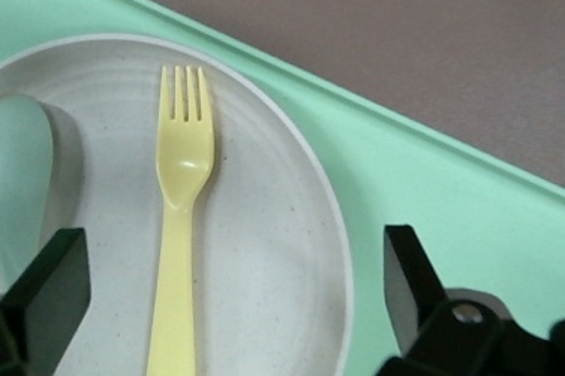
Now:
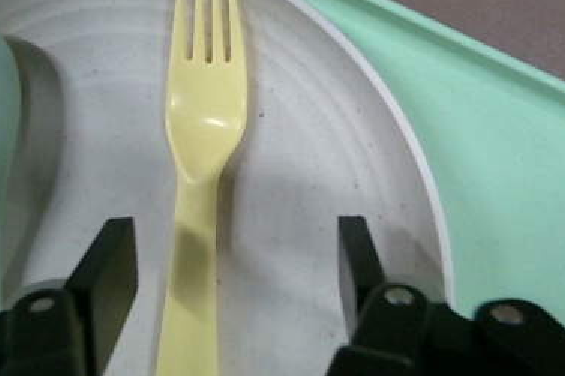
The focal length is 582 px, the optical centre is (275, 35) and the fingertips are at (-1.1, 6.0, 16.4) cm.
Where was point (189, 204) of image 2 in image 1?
[172, 224]
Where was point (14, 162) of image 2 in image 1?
[48, 195]
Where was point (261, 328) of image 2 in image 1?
[226, 316]
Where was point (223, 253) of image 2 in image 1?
[198, 260]
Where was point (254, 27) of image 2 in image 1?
[217, 95]
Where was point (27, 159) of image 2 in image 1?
[58, 193]
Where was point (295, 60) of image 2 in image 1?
[247, 119]
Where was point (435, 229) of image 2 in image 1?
[339, 240]
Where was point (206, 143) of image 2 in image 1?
[183, 179]
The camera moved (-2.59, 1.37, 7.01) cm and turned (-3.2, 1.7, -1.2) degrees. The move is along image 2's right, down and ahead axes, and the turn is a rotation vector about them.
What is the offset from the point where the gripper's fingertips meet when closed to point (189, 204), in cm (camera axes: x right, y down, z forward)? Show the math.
Match in image 1: (172, 224)
Lens distortion: small
Without the rotation = (172, 224) rotated by (3.2, -1.7, 1.2) degrees = (152, 187)
Shift in x = 152 - 189 = -37 px
Pixels from centre = 152 - 275 = -123 px
Depth = (focal length * move right - pixels from centre * move ahead) / shift = (582 * (-2.59) - (-123) * 7.01) / (-37) = (-1507.38 - (-862.23)) / (-37) = -645.15 / (-37) = 17.4 cm
Right of the camera = (x - centre x) * depth / focal length = (189 - 275) * 17.4 / 582 = -2.6 cm
Down from the camera = (y - centre y) * depth / focal length = (204 - 35) * 17.4 / 582 = 5.1 cm
Offset = (right, down, depth) - fingertips = (-2.6, 5.1, 17.4) - (-1.1, 6.0, 16.4) = (-1.5, -0.9, 1.0) cm
Would closing now pinch that exact spot? maybe
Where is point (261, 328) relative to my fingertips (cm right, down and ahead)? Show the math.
Match in image 1: (226, 316)
Lens distortion: small
Without the rotation = (226, 316) rotated by (3.2, -1.7, 1.2) degrees = (205, 276)
Shift in x = 205 - 261 = -56 px
Pixels from centre = 205 - 275 = -70 px
Depth = (focal length * move right - pixels from centre * move ahead) / shift = (582 * (-2.59) - (-70) * 7.01) / (-56) = (-1507.38 - (-490.7)) / (-56) = -1016.68 / (-56) = 18.2 cm
Right of the camera = (x - centre x) * depth / focal length = (261 - 275) * 18.2 / 582 = -0.4 cm
Down from the camera = (y - centre y) * depth / focal length = (328 - 35) * 18.2 / 582 = 9.2 cm
Offset = (right, down, depth) - fingertips = (-0.4, 9.2, 18.2) - (-1.1, 6.0, 16.4) = (0.7, 3.2, 1.8) cm
Would closing now pinch that exact spot? no
